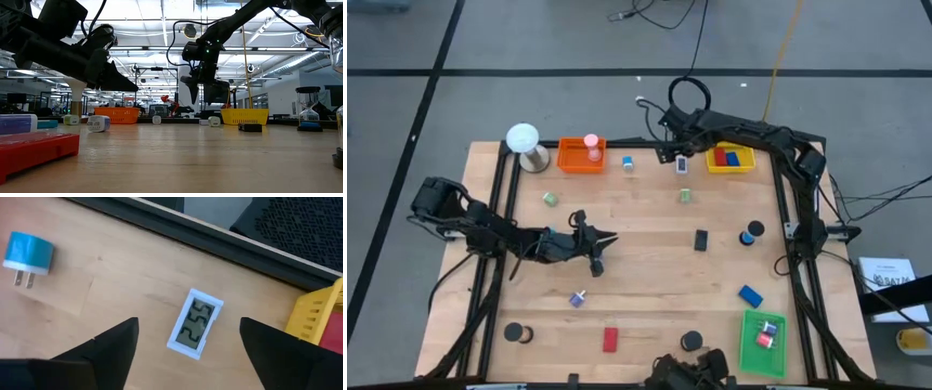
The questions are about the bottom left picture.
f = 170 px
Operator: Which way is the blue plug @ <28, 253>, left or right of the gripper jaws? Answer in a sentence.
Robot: To reach the blue plug @ <28, 253>, the hand has to go left.
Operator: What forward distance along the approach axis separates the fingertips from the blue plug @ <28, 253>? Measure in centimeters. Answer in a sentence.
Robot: The remaining forward travel before the fingers are even with the blue plug @ <28, 253> is 5.9 cm.
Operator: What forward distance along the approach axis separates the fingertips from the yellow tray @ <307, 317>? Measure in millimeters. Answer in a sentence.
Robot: Looking down the gripper's axis, the fingertips are behind the yellow tray @ <307, 317> by 30 mm.
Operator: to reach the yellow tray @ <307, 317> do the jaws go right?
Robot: yes
